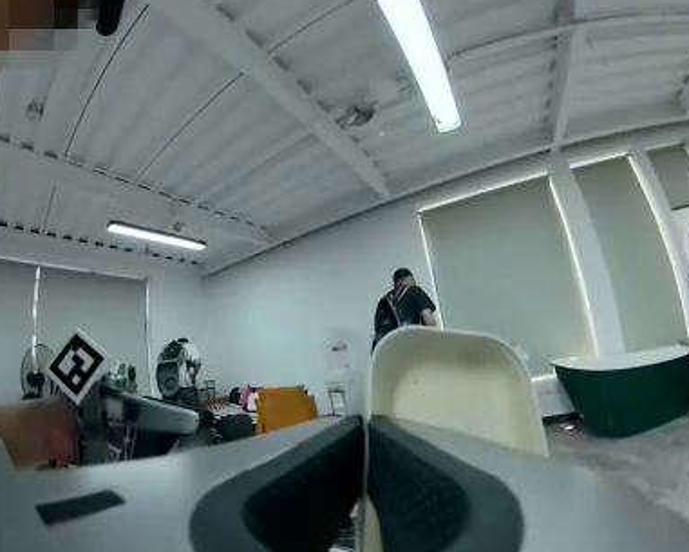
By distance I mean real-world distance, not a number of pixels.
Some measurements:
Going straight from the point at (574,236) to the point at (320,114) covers 8.7ft.
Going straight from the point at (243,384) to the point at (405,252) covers 10.5ft.
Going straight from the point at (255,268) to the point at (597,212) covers 15.2ft.
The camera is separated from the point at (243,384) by 13.3ft.
